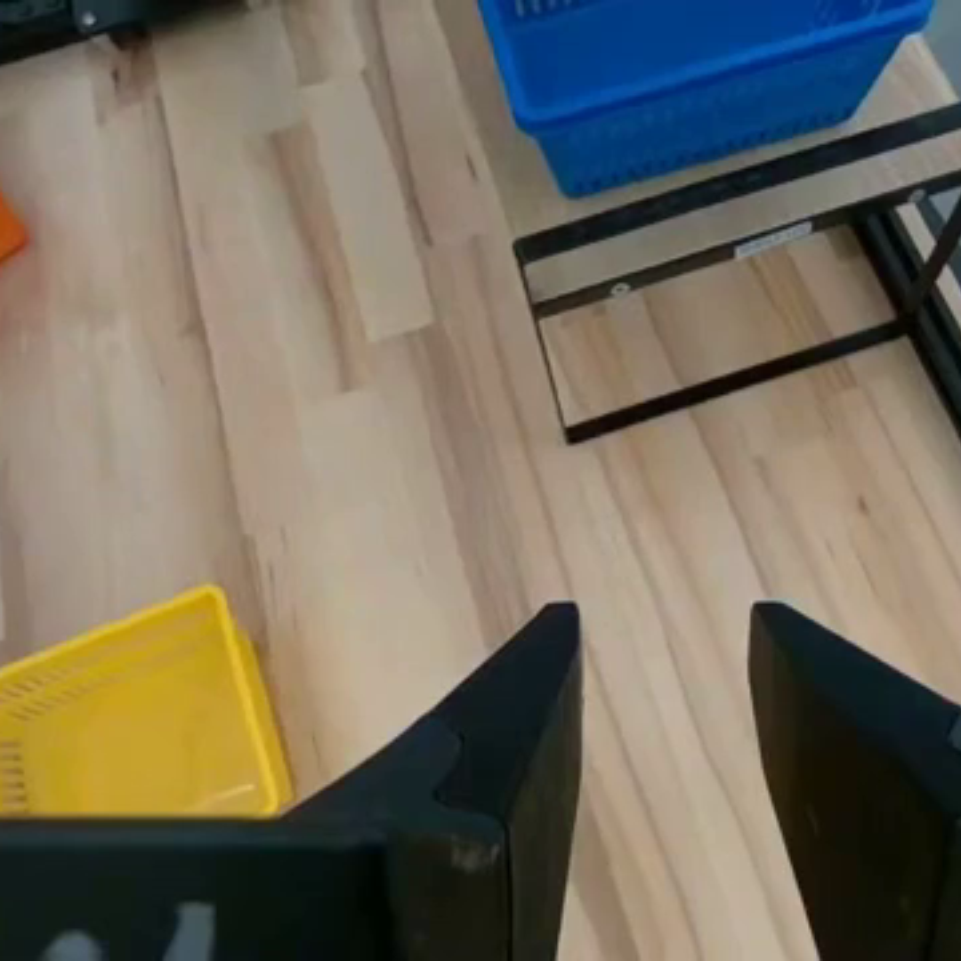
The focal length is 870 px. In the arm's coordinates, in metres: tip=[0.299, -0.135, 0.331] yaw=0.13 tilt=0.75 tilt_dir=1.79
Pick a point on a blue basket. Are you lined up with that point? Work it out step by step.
Blue basket: pixel (658, 84)
Where the gripper would land if lowered straight down: (666, 786)
Gap right in the image ≈ 0.003 m
Gap up in the image ≈ 0.221 m
Image right, in the arm's axes = (cos(yaw), sin(yaw)) = (cos(0.13), sin(0.13)) = (0.992, 0.130)
Image up, in the arm's axes = (-sin(yaw), cos(yaw)) = (-0.130, 0.992)
Move = gap right · image right + gap up · image up = 0.003 · (0.992, 0.130) + 0.221 · (-0.130, 0.992) = (-0.026, 0.220) m
New position = tip + move = (0.299, -0.135) + (-0.026, 0.220) = (0.273, 0.085) m
Length of the move = √((-0.026)² + 0.220²) = 0.222 m
Lined up (within 0.02 m)? 0.222 ≥ 0.02, so no
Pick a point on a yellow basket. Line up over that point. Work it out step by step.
Yellow basket: pixel (116, 724)
Where the gripper would land if lowered straight down: (666, 786)
Gap right in the image ≈ -0.285 m
Gap up in the image ≈ 0.028 m
Image right, in the arm's axes = (cos(yaw), sin(yaw)) = (cos(0.13), sin(0.13)) = (0.992, 0.130)
Image up, in the arm's axes = (-sin(yaw), cos(yaw)) = (-0.130, 0.992)
Move = gap right · image right + gap up · image up = -0.285 · (0.992, 0.130) + 0.028 · (-0.130, 0.992) = (-0.286, -0.009) m
New position = tip + move = (0.299, -0.135) + (-0.286, -0.009) = (0.013, -0.144) m
Length of the move = √((-0.286)² + (-0.009)²) = 0.286 m
Lined up already (within 0.02 m)? 0.286 ≥ 0.02, so no
